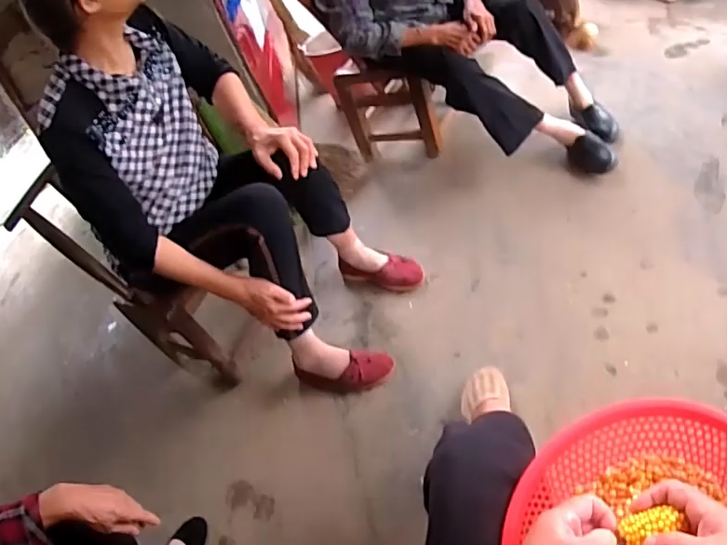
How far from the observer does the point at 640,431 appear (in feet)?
1.829

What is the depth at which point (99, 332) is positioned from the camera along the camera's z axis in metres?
1.800

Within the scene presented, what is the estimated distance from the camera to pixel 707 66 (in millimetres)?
1700

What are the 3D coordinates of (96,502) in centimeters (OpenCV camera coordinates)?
(-43.2, 30.9, 75.9)

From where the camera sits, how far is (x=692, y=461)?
1.697 ft

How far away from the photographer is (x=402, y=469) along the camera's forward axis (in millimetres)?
1081

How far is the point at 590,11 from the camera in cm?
217.5

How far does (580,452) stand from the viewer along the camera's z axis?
579 mm

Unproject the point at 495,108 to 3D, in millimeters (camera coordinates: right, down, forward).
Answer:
(309, -421, 1394)

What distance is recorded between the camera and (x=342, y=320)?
1405 millimetres

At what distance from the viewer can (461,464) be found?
546 mm
